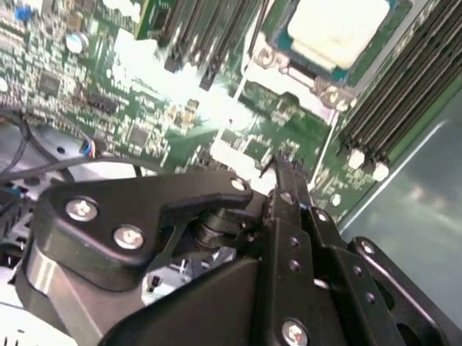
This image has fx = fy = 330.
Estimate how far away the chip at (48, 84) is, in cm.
18.9
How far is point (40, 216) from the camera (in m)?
0.065
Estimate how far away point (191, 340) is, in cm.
5.8
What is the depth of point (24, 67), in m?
0.190
